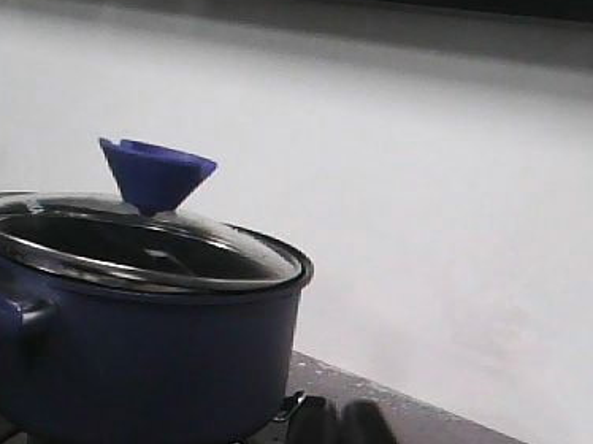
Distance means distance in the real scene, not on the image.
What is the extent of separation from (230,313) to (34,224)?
0.337ft

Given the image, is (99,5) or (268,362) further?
(99,5)

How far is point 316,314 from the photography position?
669mm

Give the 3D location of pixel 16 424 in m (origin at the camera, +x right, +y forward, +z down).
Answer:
(-0.129, 0.368, 0.094)

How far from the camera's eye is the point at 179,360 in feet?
1.140

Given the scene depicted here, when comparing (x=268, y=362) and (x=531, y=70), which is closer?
(x=268, y=362)

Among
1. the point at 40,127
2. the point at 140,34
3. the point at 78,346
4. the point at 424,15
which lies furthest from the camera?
the point at 40,127

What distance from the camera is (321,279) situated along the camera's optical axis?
0.663m

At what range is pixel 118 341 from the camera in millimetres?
340

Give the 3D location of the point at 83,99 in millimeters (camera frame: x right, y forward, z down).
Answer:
(-215, 809, -124)

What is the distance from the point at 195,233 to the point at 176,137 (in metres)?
0.350

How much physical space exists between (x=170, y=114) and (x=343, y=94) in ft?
0.626

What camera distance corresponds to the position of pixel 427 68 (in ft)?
1.936

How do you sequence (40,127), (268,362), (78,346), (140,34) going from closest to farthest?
(78,346)
(268,362)
(140,34)
(40,127)

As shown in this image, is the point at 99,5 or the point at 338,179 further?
the point at 99,5

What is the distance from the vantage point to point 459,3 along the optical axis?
0.512 metres

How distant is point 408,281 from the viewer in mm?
614

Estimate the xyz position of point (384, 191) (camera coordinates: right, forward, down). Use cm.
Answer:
(7.0, 62.0, -2.5)

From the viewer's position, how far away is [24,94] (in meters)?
0.858

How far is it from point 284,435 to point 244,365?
0.098m

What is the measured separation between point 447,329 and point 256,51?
288mm

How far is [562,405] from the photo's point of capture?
0.551 m

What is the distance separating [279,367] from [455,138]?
0.262 m
